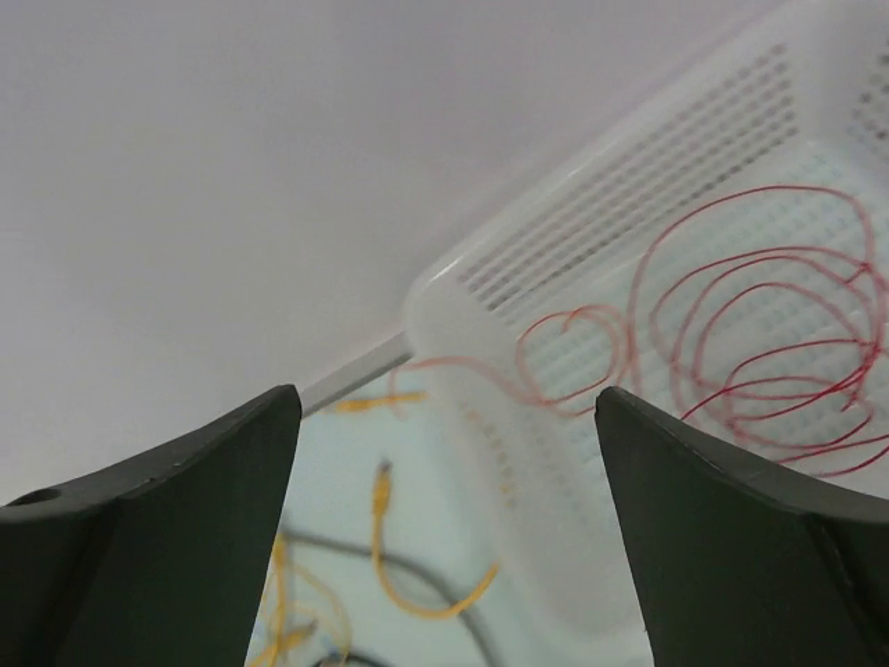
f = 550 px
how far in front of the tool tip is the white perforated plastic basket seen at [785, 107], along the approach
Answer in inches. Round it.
11 in ahead.

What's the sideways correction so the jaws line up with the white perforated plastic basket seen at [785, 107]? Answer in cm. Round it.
My estimate is 23 cm to the right.

